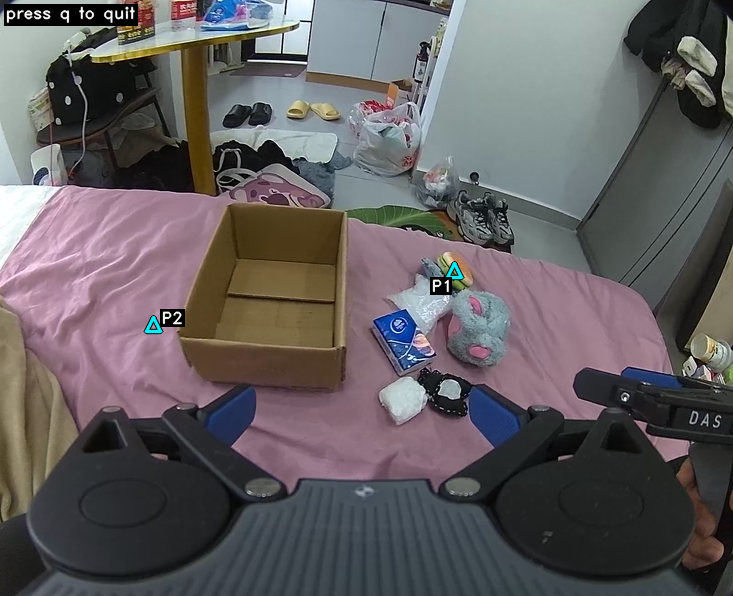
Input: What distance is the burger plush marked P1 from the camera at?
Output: 44.7 centimetres
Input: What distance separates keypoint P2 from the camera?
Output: 37.1 centimetres
